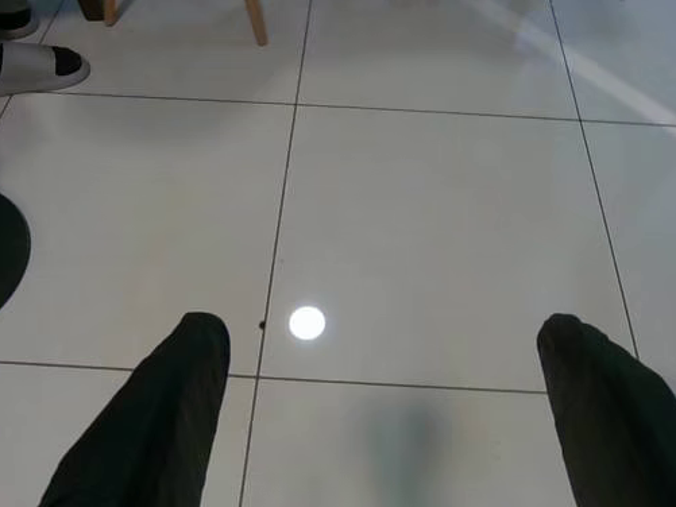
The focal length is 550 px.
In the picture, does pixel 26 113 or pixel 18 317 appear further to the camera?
pixel 26 113

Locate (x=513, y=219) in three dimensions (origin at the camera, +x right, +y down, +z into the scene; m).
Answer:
(0.297, -0.058, 0.931)

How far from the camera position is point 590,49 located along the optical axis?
3.839ft

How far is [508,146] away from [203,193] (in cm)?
55.5

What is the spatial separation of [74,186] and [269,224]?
1.144 feet

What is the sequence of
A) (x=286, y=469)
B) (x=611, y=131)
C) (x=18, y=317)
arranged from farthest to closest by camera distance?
(x=611, y=131) > (x=18, y=317) > (x=286, y=469)

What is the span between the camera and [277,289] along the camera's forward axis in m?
0.857

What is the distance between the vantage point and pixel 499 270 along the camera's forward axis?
87.9cm

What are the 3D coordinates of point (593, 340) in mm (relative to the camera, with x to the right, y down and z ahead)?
(43, 15, 92)

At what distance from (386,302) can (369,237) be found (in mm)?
120

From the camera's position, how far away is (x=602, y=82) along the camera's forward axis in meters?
1.114

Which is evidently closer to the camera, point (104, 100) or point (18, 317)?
point (18, 317)

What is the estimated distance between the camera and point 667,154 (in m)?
1.013

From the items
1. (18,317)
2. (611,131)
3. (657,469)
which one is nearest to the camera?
(657,469)

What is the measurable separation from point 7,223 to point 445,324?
0.723 meters

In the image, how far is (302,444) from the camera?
0.728 metres

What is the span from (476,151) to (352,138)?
0.228 metres

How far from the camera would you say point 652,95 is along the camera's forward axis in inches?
43.13

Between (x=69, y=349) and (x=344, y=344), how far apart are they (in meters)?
0.402

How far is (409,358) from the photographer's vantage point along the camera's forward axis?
799 mm

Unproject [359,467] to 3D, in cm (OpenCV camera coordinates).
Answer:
(2.8, 28.0, 71.2)

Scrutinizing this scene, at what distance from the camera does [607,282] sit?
874 mm

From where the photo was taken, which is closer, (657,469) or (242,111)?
(657,469)
